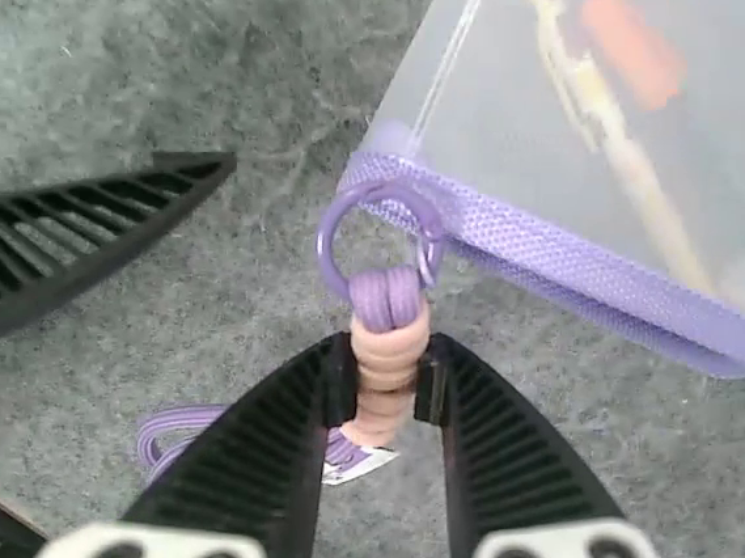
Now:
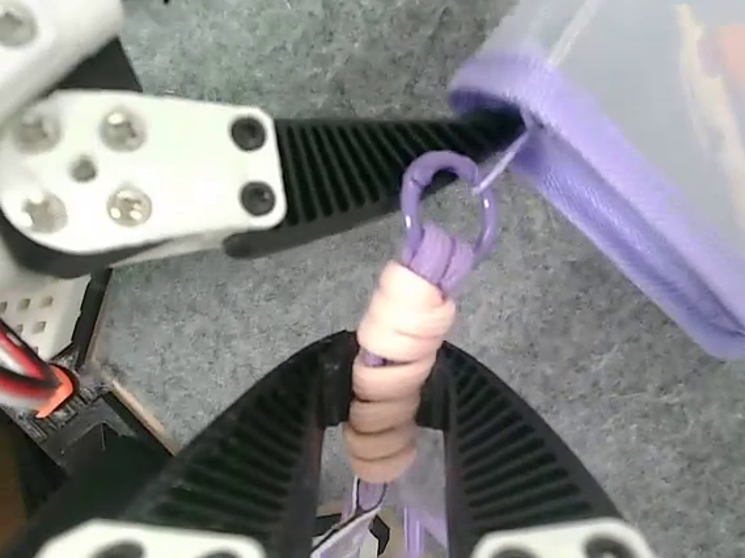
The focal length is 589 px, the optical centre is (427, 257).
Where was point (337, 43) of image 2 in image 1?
[133, 87]
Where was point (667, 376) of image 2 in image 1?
[590, 400]
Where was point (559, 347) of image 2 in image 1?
hidden
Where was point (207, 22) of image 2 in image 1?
out of view
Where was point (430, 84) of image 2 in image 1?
[252, 116]
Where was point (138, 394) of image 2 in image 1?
[9, 500]
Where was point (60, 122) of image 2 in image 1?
out of view
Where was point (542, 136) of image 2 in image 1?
moved
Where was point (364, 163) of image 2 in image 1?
moved
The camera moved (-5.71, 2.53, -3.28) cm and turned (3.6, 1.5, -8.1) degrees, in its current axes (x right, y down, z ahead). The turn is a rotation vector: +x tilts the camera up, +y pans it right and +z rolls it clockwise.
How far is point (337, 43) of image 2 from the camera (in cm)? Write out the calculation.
Same point in image 1: (133, 87)
Lens distortion: small
Without the rotation = (133, 87) rotated by (-3.6, -1.5, 8.1) degrees = (143, 84)
Shift in x = 143 - 337 = -194 px
Pixels from centre = 143 - 427 = -284 px
Depth = (focal length * move right - pixels from centre * move ahead) / shift = (589 * (-5.71) - (-284) * (-3.28)) / (-194) = (-3363.19 - 931.52) / (-194) = -4294.71 / (-194) = 22.1 cm
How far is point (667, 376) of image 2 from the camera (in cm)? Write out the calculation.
Same point in image 1: (590, 400)
Lens distortion: small
Without the rotation = (590, 400) rotated by (-3.6, -1.5, 8.1) degrees = (552, 460)
Shift in x = 552 - 667 = -115 px
Pixels from centre = 552 - 427 = 125 px
Depth = (focal length * move right - pixels from centre * move ahead) / shift = (589 * (-5.71) - 125 * (-3.28)) / (-115) = (-3363.19 - (-410)) / (-115) = -2953.19 / (-115) = 25.7 cm
